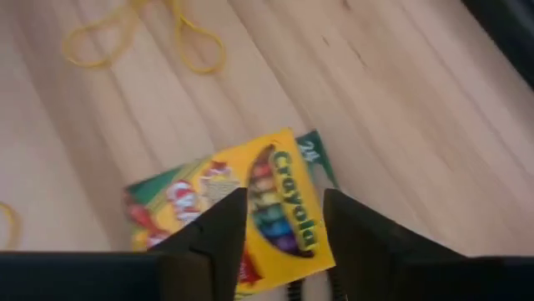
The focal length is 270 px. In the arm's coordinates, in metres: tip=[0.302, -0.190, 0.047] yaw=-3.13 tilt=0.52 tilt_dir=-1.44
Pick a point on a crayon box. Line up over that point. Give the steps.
Crayon box: pixel (260, 214)
Where the gripper would land: (289, 197)
Error right in the image ≈ -0.014 m
Error up in the image ≈ -0.008 m
Image right, in the arm's axes = (cos(yaw), sin(yaw)) = (cos(-3.13), sin(-3.13)) = (-1.000, -0.012)
Image up, in the arm's axes = (-sin(yaw), cos(yaw)) = (0.012, -1.000)
Move = error right × image right + error up × image up = -0.014 × (-1.000, -0.012) + (-0.008) × (0.012, -1.000) = (0.014, 0.008) m
Target = tip + move = (0.302, -0.190) + (0.014, 0.008) = (0.316, -0.182) m
Length of the move = √(0.014² + 0.008²) = 0.016 m
Lined up before the move (within 0.02 m)? 0.016 < 0.02, so yes
